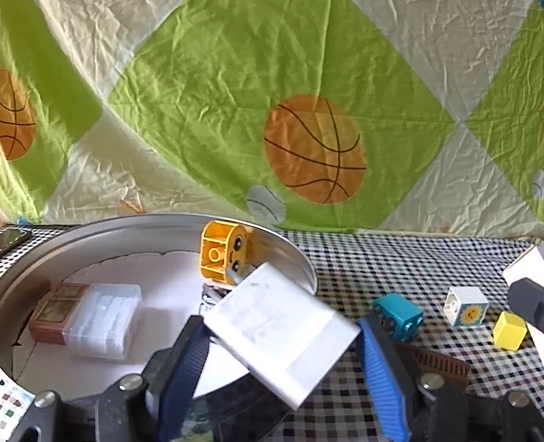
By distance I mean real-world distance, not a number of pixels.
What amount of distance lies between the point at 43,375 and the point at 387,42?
547 mm

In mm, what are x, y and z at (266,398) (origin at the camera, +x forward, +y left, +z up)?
(146, 3, -94)

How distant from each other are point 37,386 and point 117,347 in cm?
7.4

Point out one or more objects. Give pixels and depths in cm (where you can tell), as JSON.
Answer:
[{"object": "white cube", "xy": [468, 306], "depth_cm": 26.1}, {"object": "clear case", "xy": [105, 319]}, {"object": "yellow block", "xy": [221, 251], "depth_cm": 30.1}, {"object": "yellow cube", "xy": [511, 330], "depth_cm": 22.4}, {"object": "tin", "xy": [36, 281], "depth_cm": 23.3}, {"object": "flat white box", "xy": [284, 332], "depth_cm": 10.3}]

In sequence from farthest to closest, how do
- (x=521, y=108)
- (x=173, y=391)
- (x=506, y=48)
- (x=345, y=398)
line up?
1. (x=521, y=108)
2. (x=506, y=48)
3. (x=345, y=398)
4. (x=173, y=391)

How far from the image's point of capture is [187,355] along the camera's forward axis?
0.300ft

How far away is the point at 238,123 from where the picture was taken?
1.345 ft

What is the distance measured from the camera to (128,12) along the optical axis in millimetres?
332

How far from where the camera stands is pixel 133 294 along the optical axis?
24.8 cm

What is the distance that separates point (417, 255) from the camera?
0.432m

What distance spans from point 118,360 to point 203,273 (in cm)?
13.4

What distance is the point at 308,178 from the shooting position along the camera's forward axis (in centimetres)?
44.8

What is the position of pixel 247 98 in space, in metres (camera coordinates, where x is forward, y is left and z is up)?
(0.397, 0.034, 0.166)

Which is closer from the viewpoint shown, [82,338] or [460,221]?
[82,338]

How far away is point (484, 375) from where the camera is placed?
199 millimetres

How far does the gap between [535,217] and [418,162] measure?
325 mm

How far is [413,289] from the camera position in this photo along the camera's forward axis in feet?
1.117

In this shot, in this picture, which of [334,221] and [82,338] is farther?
[334,221]
